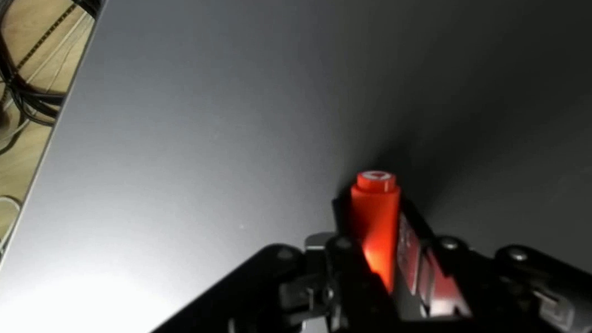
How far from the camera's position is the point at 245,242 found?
180 mm

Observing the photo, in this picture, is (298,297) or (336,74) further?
(336,74)

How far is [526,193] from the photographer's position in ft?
0.557

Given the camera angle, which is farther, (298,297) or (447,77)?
(447,77)

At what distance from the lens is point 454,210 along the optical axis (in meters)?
0.173

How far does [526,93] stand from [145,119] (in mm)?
152

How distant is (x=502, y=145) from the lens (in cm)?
16.5

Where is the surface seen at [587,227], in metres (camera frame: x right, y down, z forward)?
(0.125, 0.026, 0.172)

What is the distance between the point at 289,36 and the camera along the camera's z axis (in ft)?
0.519

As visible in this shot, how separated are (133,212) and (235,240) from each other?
4.6 centimetres

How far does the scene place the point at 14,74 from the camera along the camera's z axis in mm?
909

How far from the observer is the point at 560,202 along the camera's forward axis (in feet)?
0.558

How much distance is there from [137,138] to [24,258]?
8.0cm

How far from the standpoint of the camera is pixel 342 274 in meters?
0.103

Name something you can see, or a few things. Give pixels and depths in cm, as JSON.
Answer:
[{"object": "red marker", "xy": [377, 218], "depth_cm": 15.3}]

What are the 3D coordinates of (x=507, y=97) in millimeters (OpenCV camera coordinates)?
(83, -27, 160)

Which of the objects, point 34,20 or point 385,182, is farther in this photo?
point 34,20

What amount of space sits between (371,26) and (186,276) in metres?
0.133
